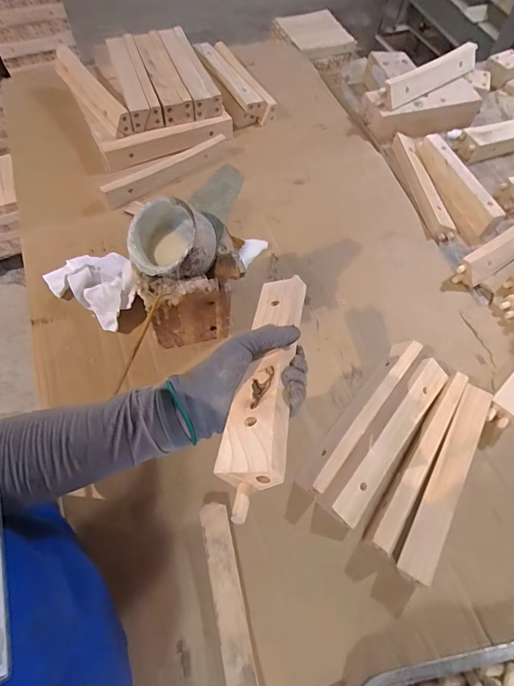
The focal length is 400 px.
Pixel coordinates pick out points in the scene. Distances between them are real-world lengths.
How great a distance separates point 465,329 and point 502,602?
0.351 m

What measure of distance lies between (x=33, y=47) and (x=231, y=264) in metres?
1.344

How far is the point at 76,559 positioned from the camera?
0.340 metres

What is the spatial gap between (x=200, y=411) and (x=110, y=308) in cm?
27.9

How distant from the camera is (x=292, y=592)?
431mm

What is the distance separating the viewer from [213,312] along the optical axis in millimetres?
503

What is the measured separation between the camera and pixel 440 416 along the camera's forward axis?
0.500 metres

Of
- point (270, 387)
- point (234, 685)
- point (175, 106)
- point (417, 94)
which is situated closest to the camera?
point (270, 387)

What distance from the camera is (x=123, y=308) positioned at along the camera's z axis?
549 mm

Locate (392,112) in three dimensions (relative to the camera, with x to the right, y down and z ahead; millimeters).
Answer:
(260, -441, 759)

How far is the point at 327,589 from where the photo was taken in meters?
0.431

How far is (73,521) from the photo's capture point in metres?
0.443

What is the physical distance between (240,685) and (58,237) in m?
0.625

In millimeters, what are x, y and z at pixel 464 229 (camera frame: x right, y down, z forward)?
(358, -196, 683)

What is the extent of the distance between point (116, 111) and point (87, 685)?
29.76 inches

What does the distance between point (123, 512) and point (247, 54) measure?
3.126 feet

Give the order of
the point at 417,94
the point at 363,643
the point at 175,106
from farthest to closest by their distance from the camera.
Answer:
1. the point at 417,94
2. the point at 175,106
3. the point at 363,643

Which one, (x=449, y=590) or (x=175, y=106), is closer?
(x=449, y=590)

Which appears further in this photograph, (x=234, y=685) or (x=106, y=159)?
(x=106, y=159)

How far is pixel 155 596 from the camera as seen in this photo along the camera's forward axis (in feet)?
1.367

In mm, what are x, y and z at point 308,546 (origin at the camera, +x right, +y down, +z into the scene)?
(59, 230, 447)

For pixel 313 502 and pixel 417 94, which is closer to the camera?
pixel 313 502

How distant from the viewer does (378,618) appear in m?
0.421
